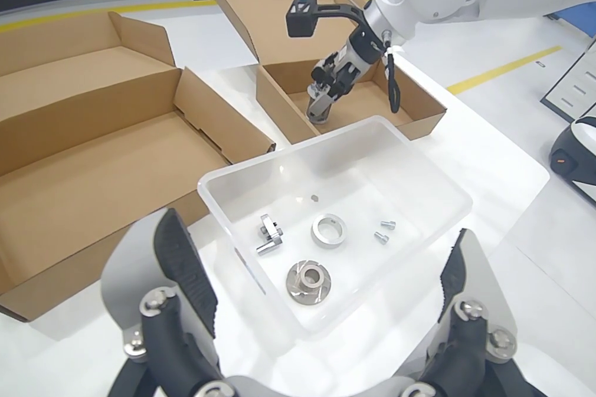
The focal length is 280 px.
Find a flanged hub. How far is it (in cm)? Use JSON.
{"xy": [306, 279], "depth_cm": 35.9}
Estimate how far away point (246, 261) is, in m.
0.267
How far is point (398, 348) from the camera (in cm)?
34.1
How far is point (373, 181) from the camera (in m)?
0.491
